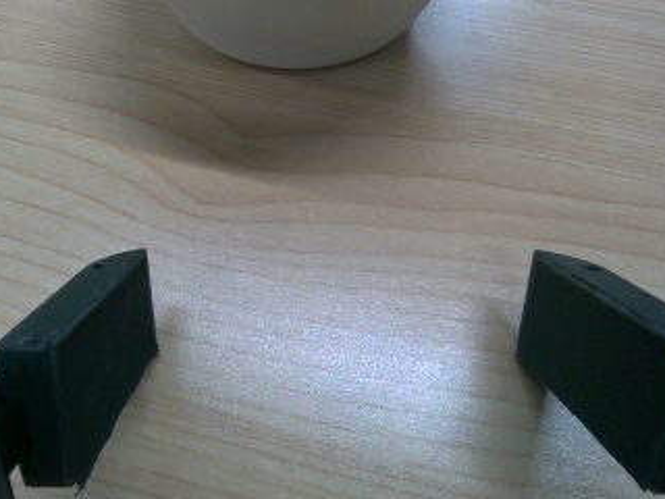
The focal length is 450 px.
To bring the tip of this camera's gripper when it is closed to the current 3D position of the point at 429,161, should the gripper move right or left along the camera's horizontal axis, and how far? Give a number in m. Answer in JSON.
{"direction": "right", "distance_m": 0.027}

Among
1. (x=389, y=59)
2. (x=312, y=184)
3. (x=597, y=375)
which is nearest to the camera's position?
(x=597, y=375)

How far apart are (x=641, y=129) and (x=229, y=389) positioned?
136 millimetres

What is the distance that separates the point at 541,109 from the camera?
0.14m

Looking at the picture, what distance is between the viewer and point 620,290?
0.07m

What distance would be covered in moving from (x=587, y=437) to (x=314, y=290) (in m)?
0.07

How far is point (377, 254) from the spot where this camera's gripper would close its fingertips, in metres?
0.01

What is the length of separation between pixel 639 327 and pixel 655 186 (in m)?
0.08

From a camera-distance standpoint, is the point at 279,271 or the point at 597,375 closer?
the point at 597,375

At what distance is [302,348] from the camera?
10.1 cm

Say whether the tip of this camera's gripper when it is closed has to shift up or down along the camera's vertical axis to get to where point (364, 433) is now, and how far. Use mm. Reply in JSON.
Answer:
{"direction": "down", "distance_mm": 31}

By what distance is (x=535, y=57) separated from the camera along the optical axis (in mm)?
150

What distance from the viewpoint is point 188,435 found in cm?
9.0

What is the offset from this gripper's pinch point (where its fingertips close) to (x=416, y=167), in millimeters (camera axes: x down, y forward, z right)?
(-29, 14, 23)

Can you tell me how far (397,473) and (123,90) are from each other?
0.13m

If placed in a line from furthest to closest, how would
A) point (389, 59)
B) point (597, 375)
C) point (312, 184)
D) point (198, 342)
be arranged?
point (389, 59)
point (312, 184)
point (198, 342)
point (597, 375)

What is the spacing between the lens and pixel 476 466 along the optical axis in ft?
0.30

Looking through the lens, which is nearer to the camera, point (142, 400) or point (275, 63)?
point (142, 400)

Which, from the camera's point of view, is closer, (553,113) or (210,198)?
(210,198)

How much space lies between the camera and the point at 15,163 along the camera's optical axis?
118 mm

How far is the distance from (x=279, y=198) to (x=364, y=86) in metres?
0.05

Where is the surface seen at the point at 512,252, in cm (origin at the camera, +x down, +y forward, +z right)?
(0.1, 11.6, 4.4)

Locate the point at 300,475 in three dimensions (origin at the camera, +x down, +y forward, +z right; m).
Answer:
(0.045, 0.089, -0.006)

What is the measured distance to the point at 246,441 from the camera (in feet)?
0.30

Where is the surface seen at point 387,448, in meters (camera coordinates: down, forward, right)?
(0.040, 0.093, 0.011)

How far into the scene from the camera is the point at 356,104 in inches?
5.36

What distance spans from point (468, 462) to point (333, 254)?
5.3 cm
